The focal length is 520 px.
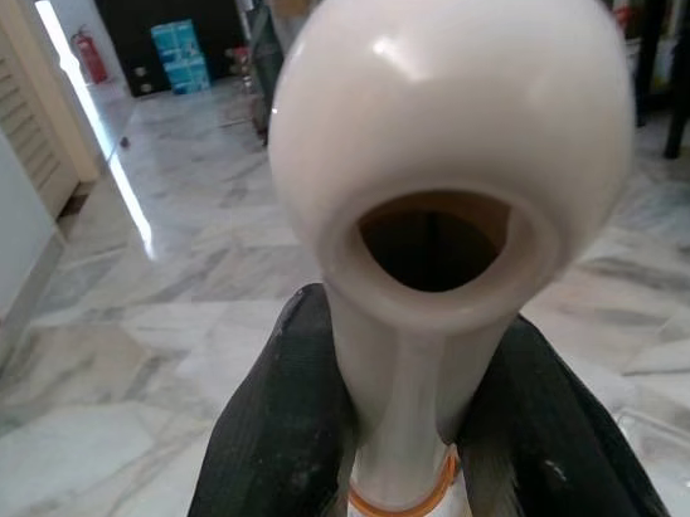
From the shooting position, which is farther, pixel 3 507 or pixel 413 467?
pixel 3 507

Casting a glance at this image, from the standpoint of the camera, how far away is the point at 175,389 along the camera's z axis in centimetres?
117.7

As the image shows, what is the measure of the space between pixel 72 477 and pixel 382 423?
1171 millimetres

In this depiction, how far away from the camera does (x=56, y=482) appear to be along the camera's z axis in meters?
1.015

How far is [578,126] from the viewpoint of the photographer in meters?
0.061

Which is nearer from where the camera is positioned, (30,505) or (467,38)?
(467,38)

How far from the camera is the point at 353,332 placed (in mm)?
62

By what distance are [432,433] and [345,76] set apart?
51mm

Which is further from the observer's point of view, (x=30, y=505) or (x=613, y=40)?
(x=30, y=505)

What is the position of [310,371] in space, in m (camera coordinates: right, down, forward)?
(-0.005, 0.015, 0.068)

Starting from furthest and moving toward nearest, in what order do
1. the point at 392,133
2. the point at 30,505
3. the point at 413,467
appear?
the point at 30,505
the point at 413,467
the point at 392,133

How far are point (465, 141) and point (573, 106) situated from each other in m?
0.014

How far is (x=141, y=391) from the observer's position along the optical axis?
118.8 centimetres

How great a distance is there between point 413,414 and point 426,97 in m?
0.041

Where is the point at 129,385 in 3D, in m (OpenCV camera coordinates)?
(-0.507, 0.300, 1.212)

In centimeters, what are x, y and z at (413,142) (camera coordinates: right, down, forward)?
(0.8, -1.3, 5.9)

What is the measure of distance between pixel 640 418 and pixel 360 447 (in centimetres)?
102.6

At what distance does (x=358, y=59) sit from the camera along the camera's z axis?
0.061m

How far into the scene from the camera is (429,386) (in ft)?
0.213

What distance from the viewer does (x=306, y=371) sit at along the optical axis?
0.068 m

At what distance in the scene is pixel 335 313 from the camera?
0.062 metres

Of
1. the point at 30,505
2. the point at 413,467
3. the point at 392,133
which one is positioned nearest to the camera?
the point at 392,133
